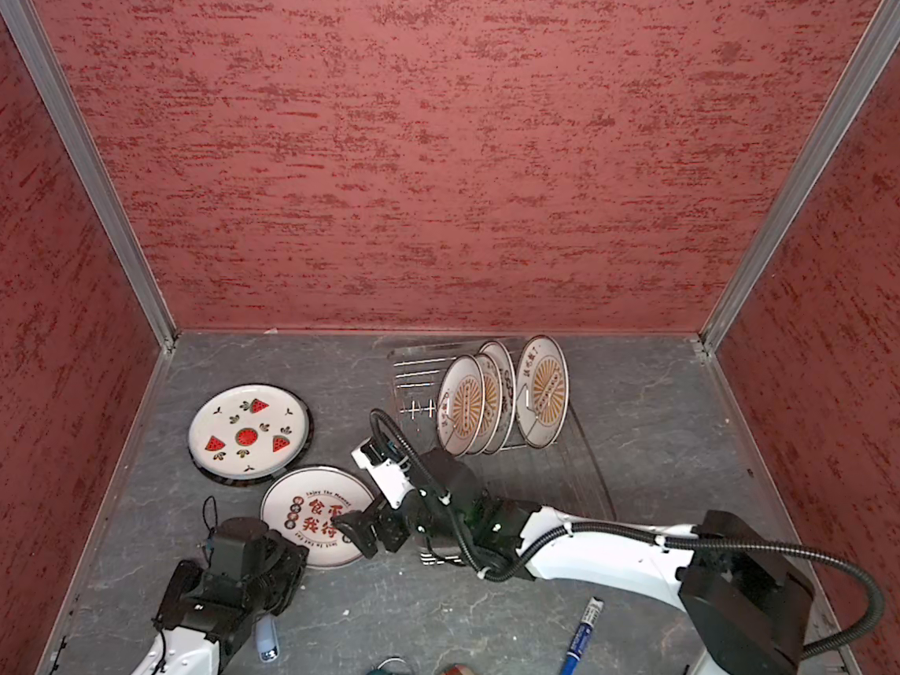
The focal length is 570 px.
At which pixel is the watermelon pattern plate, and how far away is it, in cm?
(246, 431), 104.2 cm
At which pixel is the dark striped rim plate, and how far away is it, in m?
(246, 433), 1.039 m
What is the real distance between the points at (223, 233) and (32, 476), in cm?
53.1
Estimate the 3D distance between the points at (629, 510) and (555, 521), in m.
0.449
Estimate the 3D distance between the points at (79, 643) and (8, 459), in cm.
28.8
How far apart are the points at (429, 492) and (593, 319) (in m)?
0.779
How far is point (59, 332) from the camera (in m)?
0.907
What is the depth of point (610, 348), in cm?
124.3
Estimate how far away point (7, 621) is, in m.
0.787
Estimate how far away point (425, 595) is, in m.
0.884
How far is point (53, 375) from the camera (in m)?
0.892
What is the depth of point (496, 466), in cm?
101.7
